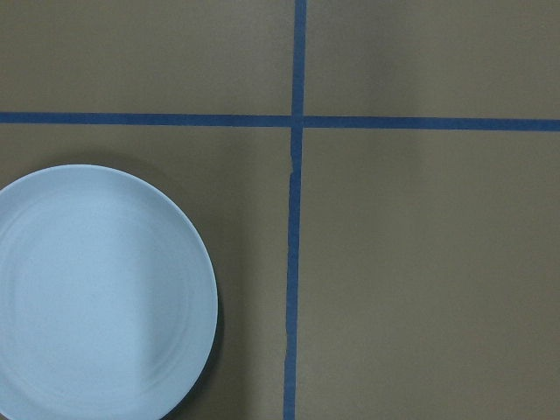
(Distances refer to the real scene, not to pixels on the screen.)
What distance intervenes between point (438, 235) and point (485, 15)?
0.193m

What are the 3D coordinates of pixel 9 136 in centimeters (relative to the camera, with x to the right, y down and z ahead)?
(-24.5, -6.5, 36.3)

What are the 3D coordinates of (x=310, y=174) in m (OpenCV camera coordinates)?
(0.025, -0.030, 0.352)

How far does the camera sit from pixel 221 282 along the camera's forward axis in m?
0.357

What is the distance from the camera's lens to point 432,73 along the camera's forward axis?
0.347 meters

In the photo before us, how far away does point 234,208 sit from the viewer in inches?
13.98

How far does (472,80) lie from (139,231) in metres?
0.316

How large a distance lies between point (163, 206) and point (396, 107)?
0.711 ft

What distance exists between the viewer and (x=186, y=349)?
346 mm

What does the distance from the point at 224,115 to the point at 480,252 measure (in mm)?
251

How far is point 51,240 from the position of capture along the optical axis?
14.05 inches

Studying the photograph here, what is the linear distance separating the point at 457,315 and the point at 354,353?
0.094m

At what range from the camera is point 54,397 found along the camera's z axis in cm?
35.2

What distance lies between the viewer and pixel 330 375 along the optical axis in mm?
351

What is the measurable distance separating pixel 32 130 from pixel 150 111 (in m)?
0.109

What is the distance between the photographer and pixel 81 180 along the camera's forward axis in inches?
13.47

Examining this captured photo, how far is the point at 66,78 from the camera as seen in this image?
360 millimetres

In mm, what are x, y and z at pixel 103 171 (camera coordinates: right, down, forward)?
(-146, -31, 334)
